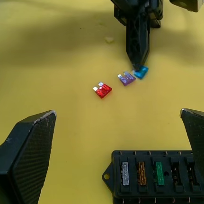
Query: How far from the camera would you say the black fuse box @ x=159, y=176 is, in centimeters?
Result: Close to 16.7 cm.
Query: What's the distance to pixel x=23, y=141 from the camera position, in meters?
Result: Approximately 0.066 m.
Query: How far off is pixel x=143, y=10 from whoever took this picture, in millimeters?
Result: Its depth is about 248 mm.
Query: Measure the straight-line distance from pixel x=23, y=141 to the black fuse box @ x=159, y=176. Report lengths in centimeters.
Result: Straight line: 13.9 cm.
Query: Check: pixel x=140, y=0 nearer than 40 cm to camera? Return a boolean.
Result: true
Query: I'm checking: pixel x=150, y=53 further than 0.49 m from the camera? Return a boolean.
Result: false
